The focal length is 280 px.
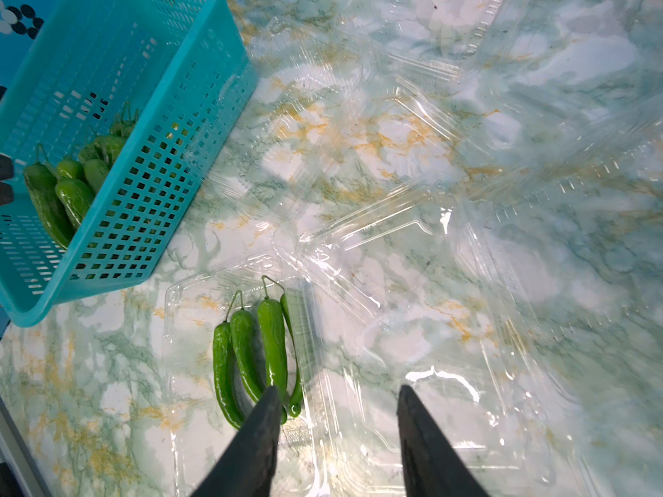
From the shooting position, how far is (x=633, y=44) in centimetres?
22.3

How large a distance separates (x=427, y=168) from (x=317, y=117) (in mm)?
131

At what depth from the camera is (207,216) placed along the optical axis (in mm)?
323

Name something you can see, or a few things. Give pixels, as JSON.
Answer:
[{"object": "open clear container", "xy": [348, 300]}]

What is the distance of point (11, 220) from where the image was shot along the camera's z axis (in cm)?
33.8

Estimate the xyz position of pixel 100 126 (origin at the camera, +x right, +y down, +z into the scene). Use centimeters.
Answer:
(-35.3, -17.4, 41.6)

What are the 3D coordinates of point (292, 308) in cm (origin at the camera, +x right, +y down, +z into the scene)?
(-3.7, 5.4, 26.7)

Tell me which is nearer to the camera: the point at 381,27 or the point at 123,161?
the point at 123,161

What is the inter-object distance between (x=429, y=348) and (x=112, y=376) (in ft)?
1.180

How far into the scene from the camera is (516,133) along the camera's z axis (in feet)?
0.776

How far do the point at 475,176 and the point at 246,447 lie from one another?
0.247m

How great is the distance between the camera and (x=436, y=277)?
0.234 meters

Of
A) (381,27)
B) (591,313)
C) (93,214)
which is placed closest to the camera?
(591,313)

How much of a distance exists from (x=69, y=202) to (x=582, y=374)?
45.5cm

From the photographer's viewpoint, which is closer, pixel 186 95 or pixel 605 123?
pixel 605 123

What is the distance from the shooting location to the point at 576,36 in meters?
0.237

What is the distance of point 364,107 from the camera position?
28.6 centimetres

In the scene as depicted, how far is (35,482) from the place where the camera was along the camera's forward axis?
0.360m
